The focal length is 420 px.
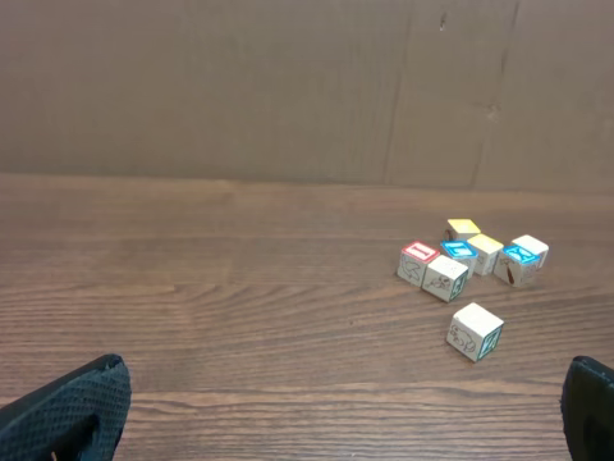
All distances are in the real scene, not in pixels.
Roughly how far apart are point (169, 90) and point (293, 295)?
0.344 metres

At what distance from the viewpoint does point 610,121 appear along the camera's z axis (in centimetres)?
59.4

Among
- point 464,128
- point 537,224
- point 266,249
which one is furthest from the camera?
point 464,128

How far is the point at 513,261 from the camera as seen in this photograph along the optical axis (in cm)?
41.3

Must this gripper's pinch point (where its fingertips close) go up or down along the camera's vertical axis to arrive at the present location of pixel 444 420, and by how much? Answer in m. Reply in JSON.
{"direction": "down", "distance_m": 0.097}

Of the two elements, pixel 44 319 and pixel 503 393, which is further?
pixel 44 319

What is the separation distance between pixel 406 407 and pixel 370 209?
310 mm

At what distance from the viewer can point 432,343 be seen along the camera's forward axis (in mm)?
343

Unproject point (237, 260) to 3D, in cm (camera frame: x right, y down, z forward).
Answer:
(-7.1, 3.1, 43.7)

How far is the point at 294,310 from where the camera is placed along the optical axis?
0.372m

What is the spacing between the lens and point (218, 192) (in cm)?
57.9

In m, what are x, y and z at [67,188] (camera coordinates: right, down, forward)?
(-0.312, -0.054, 0.565)

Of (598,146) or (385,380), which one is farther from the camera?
(598,146)

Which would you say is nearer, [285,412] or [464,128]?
[285,412]

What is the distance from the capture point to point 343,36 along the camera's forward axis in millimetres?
534

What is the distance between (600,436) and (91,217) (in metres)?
0.527

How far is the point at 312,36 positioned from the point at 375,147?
174mm

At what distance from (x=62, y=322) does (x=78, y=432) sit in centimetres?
31.7

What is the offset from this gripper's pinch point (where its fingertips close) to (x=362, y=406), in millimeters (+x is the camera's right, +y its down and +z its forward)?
(33, 89, 192)

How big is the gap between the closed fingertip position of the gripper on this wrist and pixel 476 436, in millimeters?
229

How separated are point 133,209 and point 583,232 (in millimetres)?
585

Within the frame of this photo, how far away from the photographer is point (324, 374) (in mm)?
311

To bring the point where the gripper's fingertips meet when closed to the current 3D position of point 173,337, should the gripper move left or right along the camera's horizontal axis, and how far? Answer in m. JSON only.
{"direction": "left", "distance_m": 0.112}

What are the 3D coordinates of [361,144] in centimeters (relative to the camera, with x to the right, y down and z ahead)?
(8.0, -12.6, 60.3)

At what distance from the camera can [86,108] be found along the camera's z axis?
0.573 meters

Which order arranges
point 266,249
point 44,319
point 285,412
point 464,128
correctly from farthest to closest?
point 464,128 > point 266,249 > point 44,319 > point 285,412

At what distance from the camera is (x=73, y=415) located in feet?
0.242
